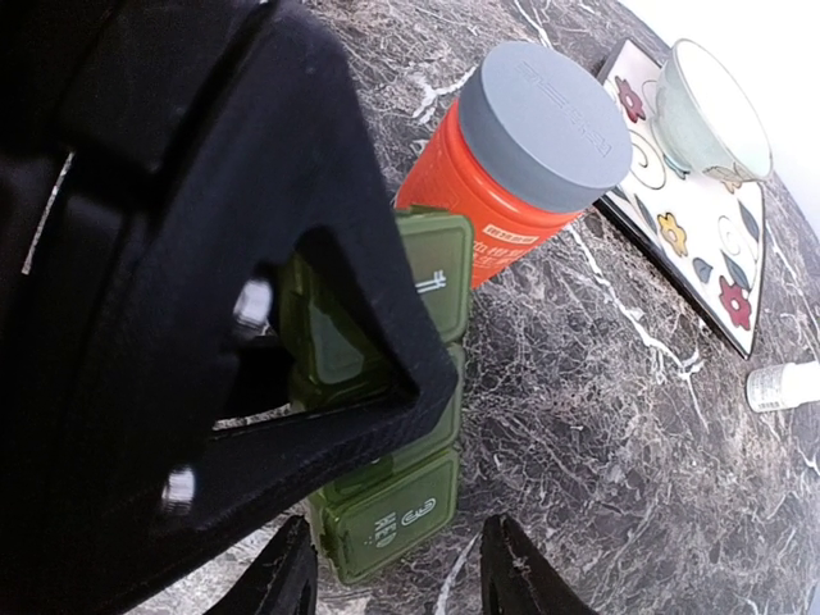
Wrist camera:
Am I, at my fingertips, closer than 200 mm to the orange bottle located at (533, 144)?
yes
Work out how much the end effector should move sideways and vertically to point at the bowl located at (707, 128).
192 mm to the right, 97 mm up
how much further does the gripper need to advance to be level with the bowl located at (707, 128)
178 mm
Left or right of the gripper: the white bottle located at (766, 381)?
right
How far is the white bottle located at (766, 381) from where the picture was taken?
245 mm
